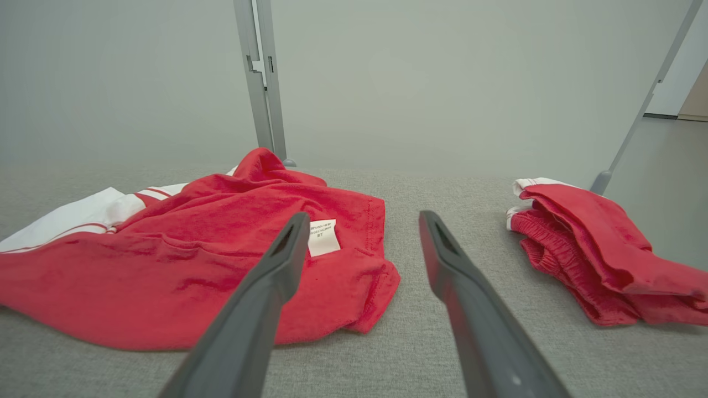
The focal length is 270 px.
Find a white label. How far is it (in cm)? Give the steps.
Pixel: (323, 244)
Edge pixels: (319, 220), (325, 253)
Span in pixels = sqrt((325 - 319)^2 + (253 - 220)^2) = 34 px
Actual span: about 2.8 cm
Depth = focal length * actual span / span in pixels = 270 * 2.8 / 34 = 22.2 cm
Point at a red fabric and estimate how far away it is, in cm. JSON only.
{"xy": [131, 288], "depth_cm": 19.9}
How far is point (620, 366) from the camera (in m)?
0.183
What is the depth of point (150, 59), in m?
0.639
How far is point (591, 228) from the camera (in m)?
0.213
